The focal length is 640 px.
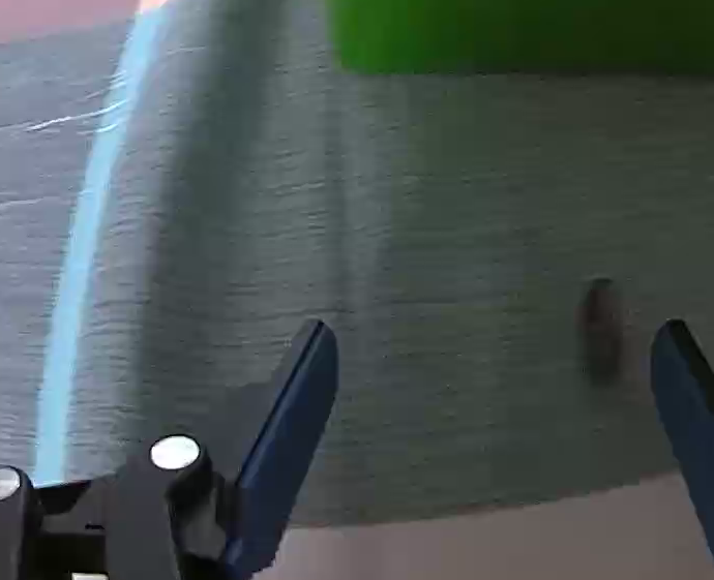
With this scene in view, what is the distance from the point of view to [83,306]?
0.488 feet

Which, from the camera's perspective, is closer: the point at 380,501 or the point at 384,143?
the point at 380,501

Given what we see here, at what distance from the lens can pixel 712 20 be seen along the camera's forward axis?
134 millimetres

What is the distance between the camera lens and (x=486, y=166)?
15.5 centimetres

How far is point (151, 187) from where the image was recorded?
0.150 meters

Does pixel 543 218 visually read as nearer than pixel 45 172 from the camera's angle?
Yes

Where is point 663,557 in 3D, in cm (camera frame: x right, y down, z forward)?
(6.0, 5.9, 11.4)

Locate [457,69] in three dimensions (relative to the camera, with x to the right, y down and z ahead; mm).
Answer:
(27, -60, 165)

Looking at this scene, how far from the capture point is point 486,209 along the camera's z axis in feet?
0.494

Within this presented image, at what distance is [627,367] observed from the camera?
13.1 cm

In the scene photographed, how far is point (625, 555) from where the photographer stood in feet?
0.380

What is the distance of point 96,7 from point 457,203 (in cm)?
15.2

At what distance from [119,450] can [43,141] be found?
0.104 meters

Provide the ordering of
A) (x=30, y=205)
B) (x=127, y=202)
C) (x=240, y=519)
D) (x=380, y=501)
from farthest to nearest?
(x=30, y=205) → (x=127, y=202) → (x=380, y=501) → (x=240, y=519)

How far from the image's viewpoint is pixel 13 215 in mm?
171

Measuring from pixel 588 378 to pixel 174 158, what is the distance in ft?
0.364

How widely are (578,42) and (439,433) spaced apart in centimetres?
10.4
